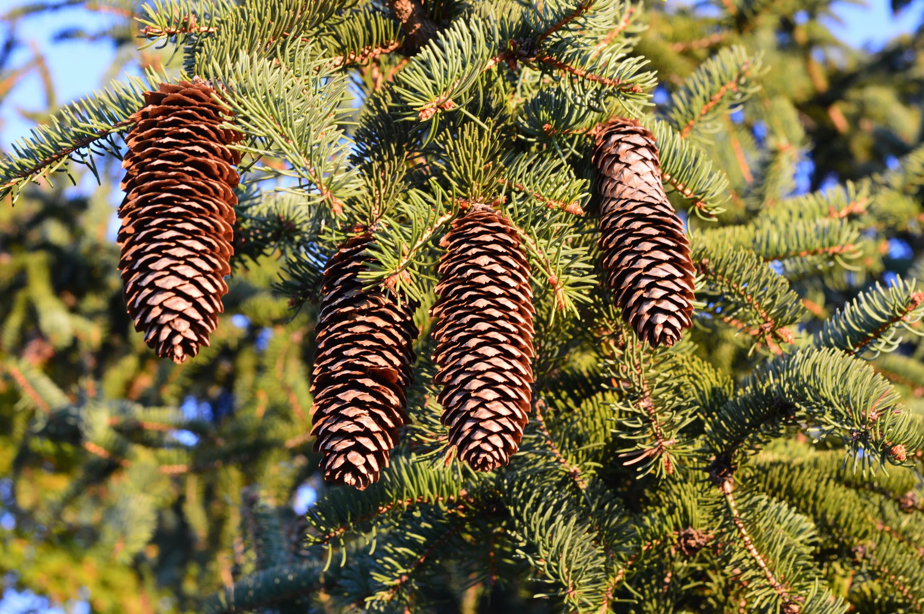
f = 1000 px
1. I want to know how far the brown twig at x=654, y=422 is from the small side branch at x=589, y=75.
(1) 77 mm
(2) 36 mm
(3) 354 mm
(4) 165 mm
(4)
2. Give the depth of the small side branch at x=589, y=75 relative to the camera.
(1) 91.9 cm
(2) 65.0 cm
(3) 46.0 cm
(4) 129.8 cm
(3)
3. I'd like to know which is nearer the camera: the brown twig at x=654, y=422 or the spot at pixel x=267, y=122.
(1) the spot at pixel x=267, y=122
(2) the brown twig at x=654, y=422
(1)
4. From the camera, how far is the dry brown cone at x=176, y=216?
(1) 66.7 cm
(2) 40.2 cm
(2)
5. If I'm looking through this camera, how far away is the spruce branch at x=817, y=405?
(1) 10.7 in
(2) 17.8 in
(2)
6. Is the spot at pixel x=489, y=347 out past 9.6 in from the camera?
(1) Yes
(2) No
(1)
